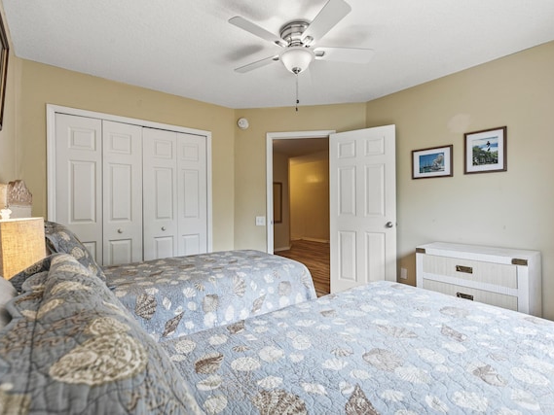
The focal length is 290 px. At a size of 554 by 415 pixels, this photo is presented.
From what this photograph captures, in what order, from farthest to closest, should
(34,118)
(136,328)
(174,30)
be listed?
(34,118) > (174,30) > (136,328)

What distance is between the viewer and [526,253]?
2.38m

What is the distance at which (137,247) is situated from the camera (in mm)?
3151

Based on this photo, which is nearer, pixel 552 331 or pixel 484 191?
pixel 552 331

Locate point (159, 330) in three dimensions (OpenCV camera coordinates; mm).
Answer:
(-676, 708, 1627)

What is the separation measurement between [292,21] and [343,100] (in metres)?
1.81

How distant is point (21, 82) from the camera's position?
8.10 ft

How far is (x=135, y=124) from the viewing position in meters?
3.12

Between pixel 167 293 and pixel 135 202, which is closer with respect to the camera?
pixel 167 293

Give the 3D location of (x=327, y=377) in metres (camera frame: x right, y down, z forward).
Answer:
(0.15, 0.50, 0.85)

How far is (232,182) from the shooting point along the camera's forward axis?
3960 mm

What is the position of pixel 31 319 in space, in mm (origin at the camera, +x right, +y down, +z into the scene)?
(-450, 205, 513)

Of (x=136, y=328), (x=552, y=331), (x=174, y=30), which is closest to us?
(x=136, y=328)

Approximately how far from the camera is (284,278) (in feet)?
7.29

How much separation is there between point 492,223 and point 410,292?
5.23 feet

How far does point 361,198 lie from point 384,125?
922 mm

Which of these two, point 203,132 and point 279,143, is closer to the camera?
point 203,132

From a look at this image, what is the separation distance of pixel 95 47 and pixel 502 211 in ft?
12.3

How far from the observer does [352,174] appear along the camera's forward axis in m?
3.53

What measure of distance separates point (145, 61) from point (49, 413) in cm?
286

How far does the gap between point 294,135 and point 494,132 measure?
2.11 m

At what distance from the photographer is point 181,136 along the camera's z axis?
3.50 m

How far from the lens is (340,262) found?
367cm
